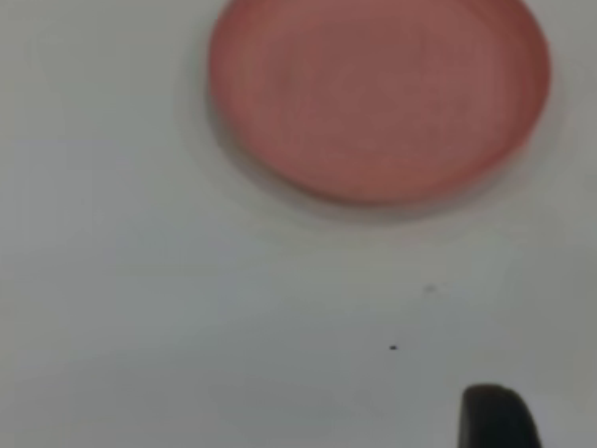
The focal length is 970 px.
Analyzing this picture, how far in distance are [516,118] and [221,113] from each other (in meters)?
0.167

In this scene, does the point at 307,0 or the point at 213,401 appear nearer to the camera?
the point at 213,401

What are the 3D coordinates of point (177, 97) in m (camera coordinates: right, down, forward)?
(-0.070, -0.073, 0.567)

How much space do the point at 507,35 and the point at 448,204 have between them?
0.401ft

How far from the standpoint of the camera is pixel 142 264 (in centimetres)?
50.8

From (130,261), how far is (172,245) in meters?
0.023

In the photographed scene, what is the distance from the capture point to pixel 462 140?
54.7cm

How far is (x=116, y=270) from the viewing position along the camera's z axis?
50.6 centimetres

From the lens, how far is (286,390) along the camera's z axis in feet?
1.543

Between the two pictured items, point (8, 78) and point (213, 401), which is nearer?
point (213, 401)

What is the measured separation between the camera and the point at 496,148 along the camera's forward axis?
539 mm

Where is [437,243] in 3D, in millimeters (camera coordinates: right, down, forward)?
(74, 11, 514)

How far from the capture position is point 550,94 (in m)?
0.546

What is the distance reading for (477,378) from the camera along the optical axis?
47.3 cm

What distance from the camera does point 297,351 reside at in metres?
0.481

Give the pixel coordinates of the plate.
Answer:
(378,70)

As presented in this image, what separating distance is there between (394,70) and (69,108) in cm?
19.0
